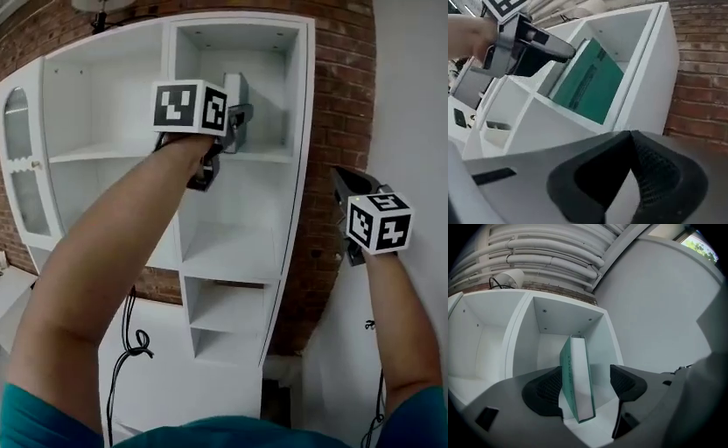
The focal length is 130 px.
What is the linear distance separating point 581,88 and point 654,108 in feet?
0.539

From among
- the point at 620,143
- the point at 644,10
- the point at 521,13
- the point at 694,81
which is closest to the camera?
the point at 620,143

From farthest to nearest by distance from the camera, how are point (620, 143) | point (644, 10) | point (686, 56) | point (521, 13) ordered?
point (686, 56)
point (644, 10)
point (521, 13)
point (620, 143)

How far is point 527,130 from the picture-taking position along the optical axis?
0.387m

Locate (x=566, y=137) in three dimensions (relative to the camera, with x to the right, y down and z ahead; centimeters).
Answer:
(-7.2, 8.8, 47.9)

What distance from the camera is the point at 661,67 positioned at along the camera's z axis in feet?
0.773

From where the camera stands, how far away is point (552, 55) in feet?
0.748

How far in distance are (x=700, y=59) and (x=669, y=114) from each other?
0.265 metres

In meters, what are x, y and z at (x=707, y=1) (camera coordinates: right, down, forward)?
(0.665, -0.608, 0.351)

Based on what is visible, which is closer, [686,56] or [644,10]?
[644,10]

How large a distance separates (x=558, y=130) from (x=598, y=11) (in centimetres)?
67.9

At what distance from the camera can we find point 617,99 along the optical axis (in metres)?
0.196

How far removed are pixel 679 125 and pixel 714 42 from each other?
0.396m

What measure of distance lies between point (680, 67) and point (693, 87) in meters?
0.106

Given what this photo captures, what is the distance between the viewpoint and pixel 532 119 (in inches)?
15.29

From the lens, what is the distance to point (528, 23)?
0.191 m

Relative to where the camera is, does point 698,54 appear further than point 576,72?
Yes

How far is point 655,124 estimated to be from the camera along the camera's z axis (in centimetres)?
28.5

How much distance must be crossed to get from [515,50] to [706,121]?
0.516 m

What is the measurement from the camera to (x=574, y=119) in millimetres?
238

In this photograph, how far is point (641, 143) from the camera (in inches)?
3.77

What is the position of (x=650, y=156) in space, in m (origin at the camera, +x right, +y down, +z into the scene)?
(0.040, 0.032, 0.085)

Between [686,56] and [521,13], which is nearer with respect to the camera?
[521,13]
